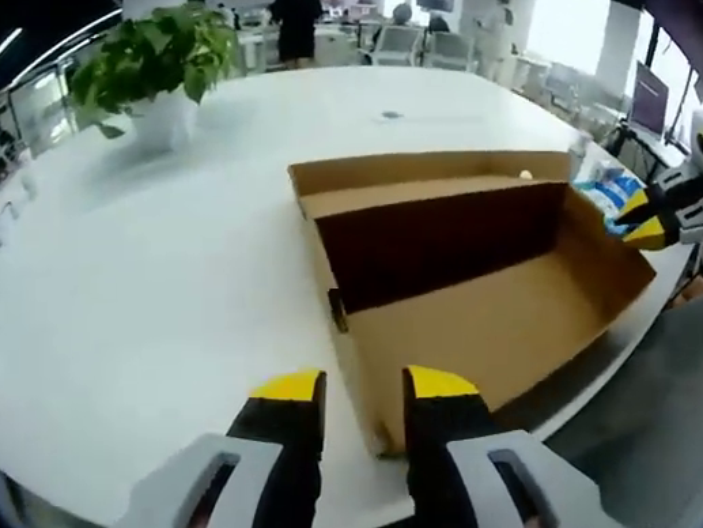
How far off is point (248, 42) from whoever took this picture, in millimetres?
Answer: approximately 2261 mm
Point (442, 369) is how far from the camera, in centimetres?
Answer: approximately 21.4 cm
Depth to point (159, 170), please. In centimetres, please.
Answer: approximately 41.4 cm
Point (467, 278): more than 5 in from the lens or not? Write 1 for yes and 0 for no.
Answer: 1
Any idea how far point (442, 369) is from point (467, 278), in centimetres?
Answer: approximately 10.3 cm
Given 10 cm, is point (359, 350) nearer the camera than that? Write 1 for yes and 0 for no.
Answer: 0
